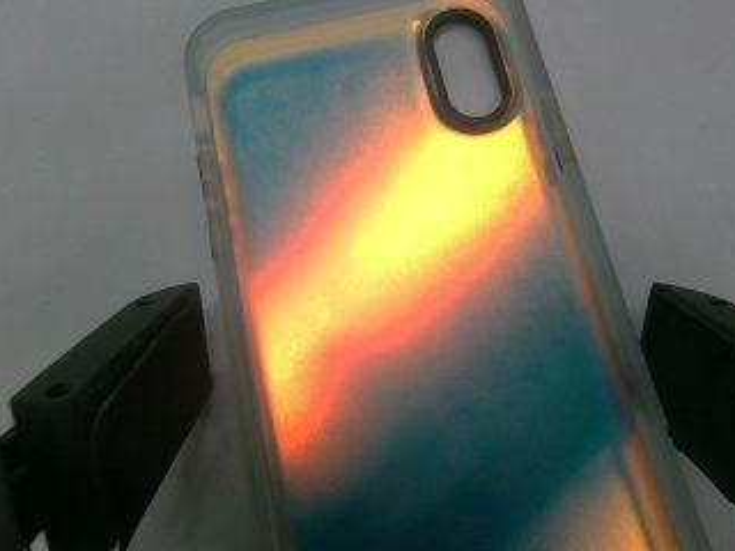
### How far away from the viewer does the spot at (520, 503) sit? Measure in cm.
8.4 cm.

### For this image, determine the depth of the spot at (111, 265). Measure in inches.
4.2 in.

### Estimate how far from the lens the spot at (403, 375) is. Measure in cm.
8.9 cm.

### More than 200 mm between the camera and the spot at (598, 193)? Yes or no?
No.

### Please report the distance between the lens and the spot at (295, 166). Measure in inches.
4.3 in.

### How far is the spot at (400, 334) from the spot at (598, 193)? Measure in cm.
5.6 cm.

